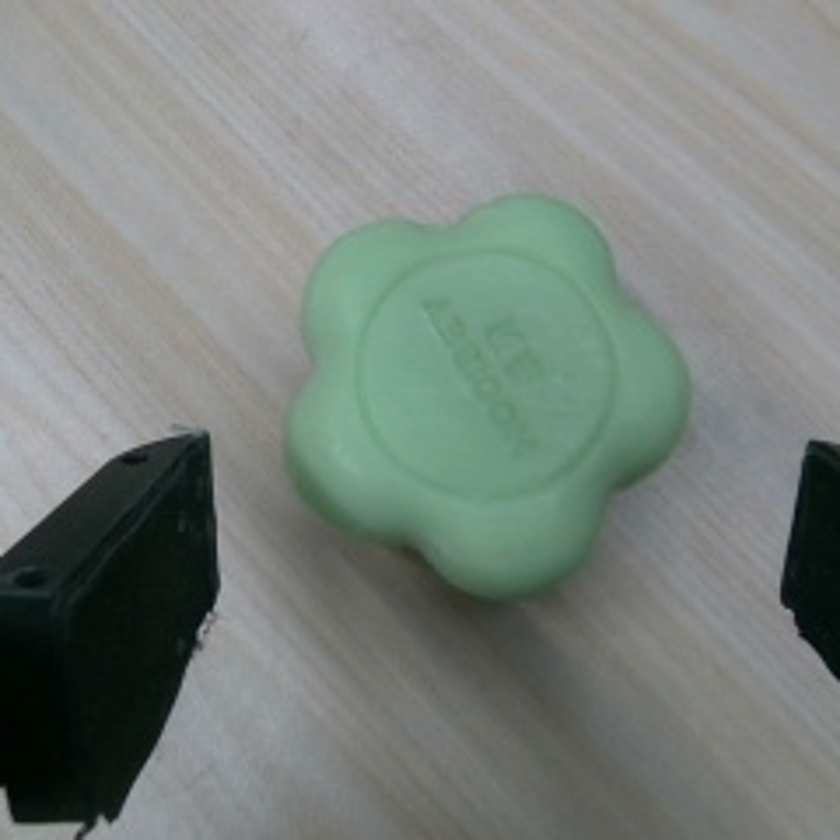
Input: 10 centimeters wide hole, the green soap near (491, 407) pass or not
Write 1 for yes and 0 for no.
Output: 1
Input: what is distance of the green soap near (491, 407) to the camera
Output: 114 millimeters
